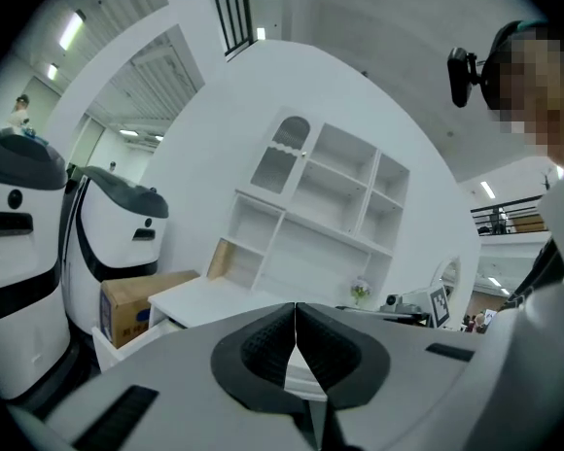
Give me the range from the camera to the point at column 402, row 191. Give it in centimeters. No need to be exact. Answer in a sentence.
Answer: Relative to the camera, the point at column 402, row 191 sits at a depth of 84 cm.
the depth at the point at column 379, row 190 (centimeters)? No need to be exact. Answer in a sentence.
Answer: Relative to the camera, the point at column 379, row 190 sits at a depth of 103 cm.
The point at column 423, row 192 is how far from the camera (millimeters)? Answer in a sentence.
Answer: In camera coordinates, the point at column 423, row 192 has a depth of 1023 mm.
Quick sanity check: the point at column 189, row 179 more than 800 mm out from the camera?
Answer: Yes.
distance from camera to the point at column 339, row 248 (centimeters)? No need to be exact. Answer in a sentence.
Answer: The distance from the camera to the point at column 339, row 248 is 101 cm.
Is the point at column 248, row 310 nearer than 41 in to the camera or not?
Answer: Yes.
